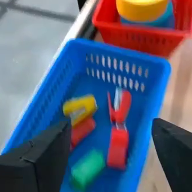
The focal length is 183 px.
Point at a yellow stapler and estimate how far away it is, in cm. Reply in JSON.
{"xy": [80, 107], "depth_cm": 19.6}
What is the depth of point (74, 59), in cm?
20.6
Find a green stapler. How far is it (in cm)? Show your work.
Pixel: (88, 168)
Edges: (72, 184), (101, 151)
Span in pixels = sqrt((101 - 72)^2 + (184 - 151)^2) = 44 px
Real span: about 4.1 cm
Distance from the camera = focal length * real span / span in pixels = 183 * 4.1 / 44 = 17.1 cm
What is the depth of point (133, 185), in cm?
12.7
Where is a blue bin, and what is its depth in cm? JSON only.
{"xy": [151, 62], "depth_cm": 17.4}
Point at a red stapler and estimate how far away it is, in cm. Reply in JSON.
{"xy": [119, 130], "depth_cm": 17.9}
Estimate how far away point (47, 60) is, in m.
1.333
